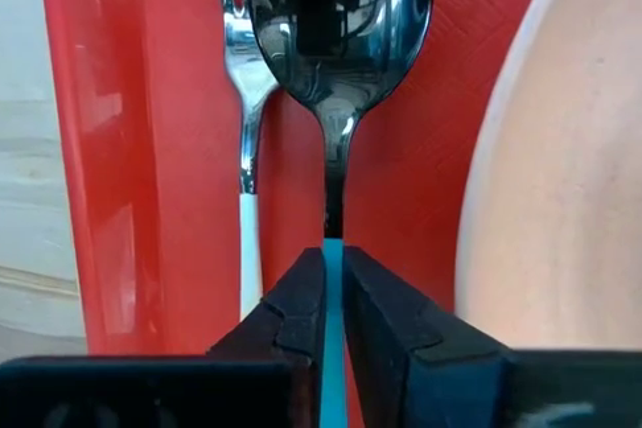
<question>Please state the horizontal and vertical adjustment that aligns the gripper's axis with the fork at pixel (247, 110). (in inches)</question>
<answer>left 1.0 in, then up 1.3 in</answer>
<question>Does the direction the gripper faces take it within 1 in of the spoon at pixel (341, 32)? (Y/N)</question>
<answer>N</answer>
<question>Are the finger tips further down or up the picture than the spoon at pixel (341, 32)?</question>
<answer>down</answer>
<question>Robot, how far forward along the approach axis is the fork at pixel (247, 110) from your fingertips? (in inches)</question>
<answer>about 1.3 in</answer>
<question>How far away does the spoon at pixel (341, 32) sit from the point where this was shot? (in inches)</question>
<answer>about 3.6 in</answer>
